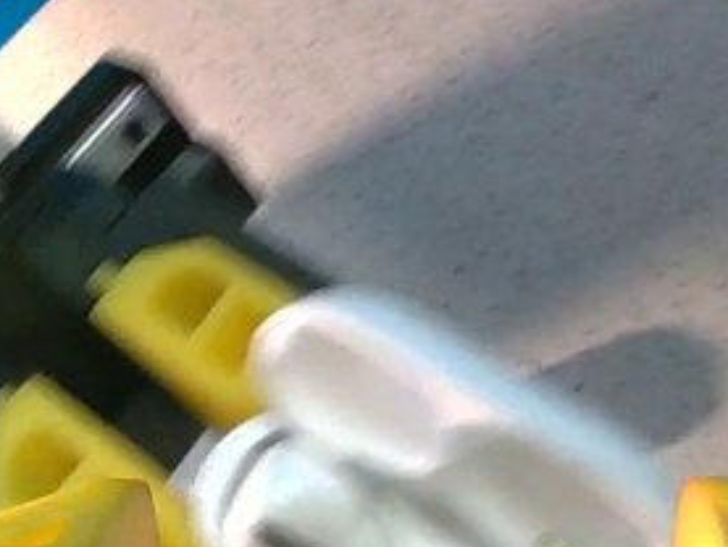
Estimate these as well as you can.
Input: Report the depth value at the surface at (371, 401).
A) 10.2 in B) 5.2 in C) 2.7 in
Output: B
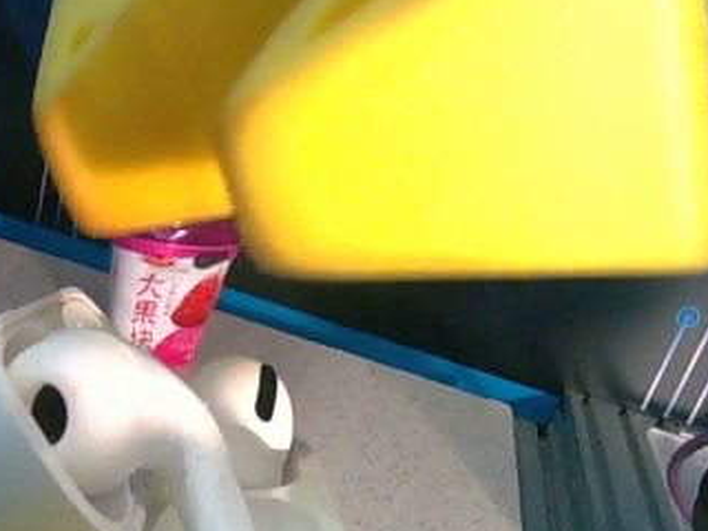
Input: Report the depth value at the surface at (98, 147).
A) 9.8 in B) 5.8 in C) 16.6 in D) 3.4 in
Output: D
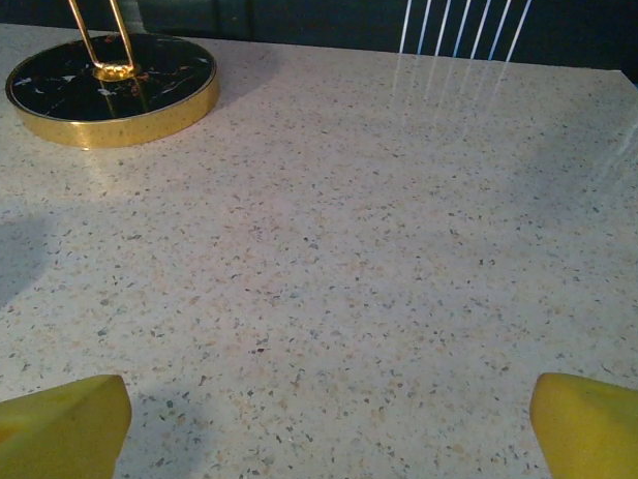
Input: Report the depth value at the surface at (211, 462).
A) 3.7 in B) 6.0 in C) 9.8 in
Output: B
